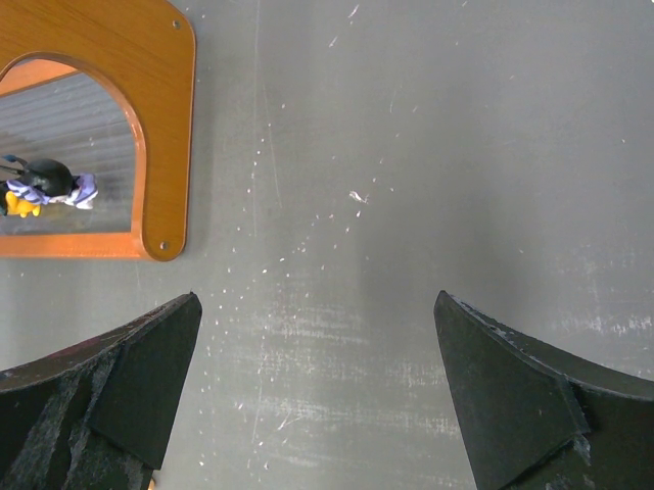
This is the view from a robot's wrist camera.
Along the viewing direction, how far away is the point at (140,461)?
approximately 10 centimeters
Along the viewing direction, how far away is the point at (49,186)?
approximately 29 centimeters
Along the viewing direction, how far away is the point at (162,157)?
approximately 28 centimeters
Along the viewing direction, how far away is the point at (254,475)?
approximately 27 centimeters
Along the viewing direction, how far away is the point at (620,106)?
approximately 19 centimeters
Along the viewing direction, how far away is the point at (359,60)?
approximately 25 centimeters
